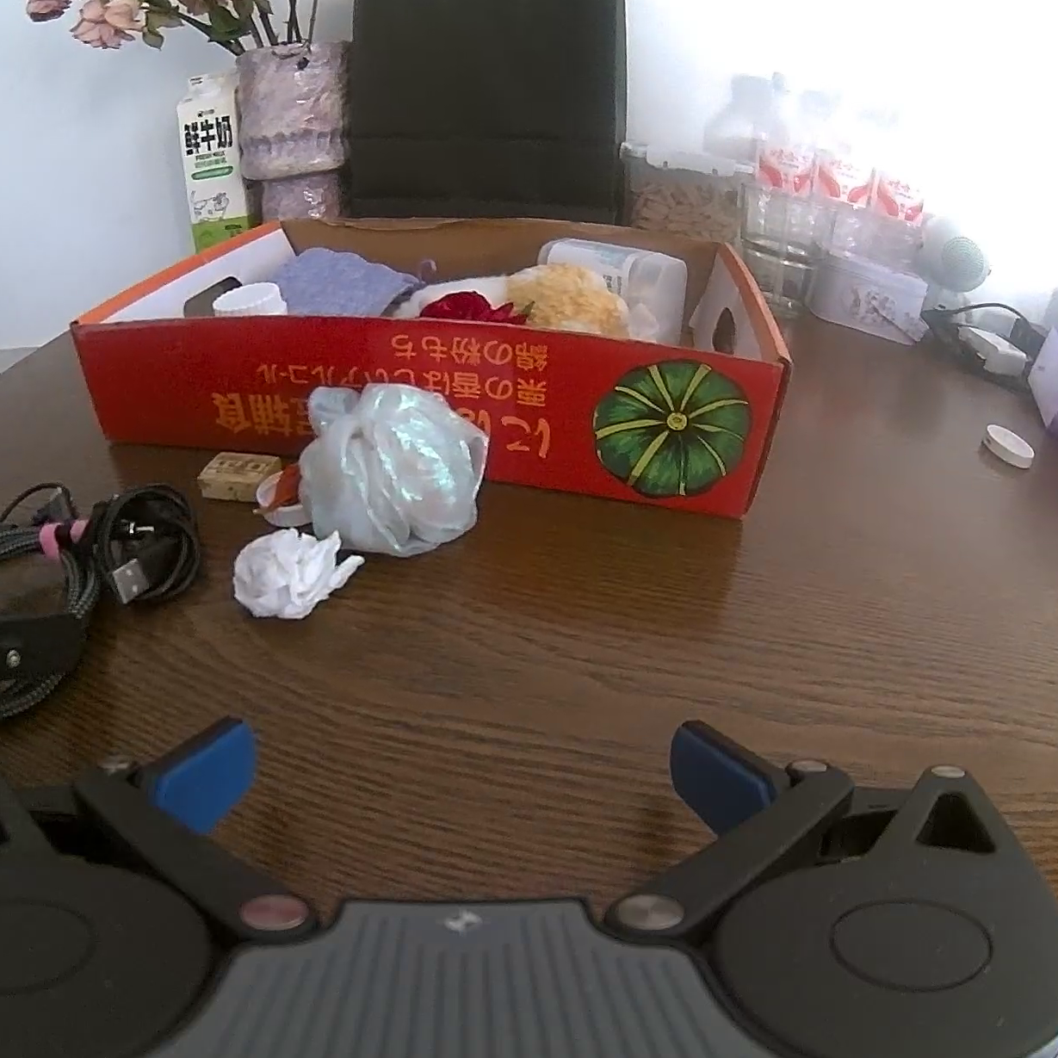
**Question:** If the white plastic bag near (395, 469) marks the destination, how far should the crumpled white paper ball near (292, 572) travel left/right, up/down and forward/back as the camera sees it? In cm, please.
**Answer:** right: 3.3 cm / up: 3.3 cm / forward: 0.0 cm

**Question:** Is the measured width of the crumpled white paper ball near (292, 572) below 8 cm? Answer yes or no.
**Answer:** yes

